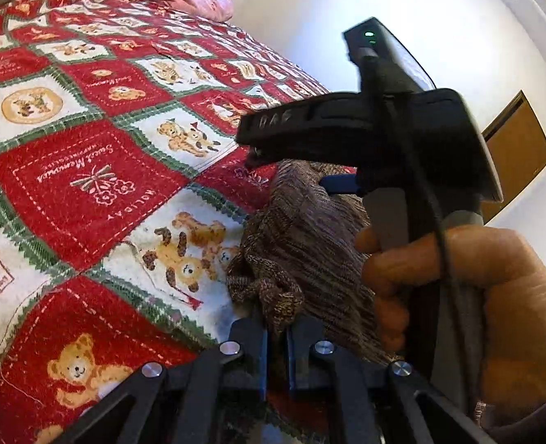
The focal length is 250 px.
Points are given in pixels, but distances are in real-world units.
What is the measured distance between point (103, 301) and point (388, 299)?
0.118m

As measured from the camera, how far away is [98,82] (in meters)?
0.156

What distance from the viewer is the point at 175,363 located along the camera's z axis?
0.260 ft

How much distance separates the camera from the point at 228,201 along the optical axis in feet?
0.530

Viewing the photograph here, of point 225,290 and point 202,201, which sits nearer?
point 225,290

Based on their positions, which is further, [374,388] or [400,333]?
[400,333]

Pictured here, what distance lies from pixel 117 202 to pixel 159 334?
0.229 feet

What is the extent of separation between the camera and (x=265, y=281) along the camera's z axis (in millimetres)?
114

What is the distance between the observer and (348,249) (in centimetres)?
16.5

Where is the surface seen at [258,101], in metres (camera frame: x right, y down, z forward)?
(-0.022, -0.181, 0.349)

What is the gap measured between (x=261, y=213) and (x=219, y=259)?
0.038 metres

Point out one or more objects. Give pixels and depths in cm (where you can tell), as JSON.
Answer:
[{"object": "white wall", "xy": [434, 12]}, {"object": "quilt", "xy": [77, 179], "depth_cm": 10.1}, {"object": "garment", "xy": [302, 245], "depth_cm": 14.3}, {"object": "wooden door", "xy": [520, 147]}]

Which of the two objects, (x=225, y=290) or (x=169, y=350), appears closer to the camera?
(x=169, y=350)

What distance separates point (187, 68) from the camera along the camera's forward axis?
291mm

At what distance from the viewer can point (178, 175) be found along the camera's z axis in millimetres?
152

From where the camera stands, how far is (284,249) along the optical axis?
0.138 meters

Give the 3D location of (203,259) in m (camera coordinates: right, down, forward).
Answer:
(-0.034, 0.018, 0.120)

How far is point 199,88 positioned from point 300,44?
6.696ft
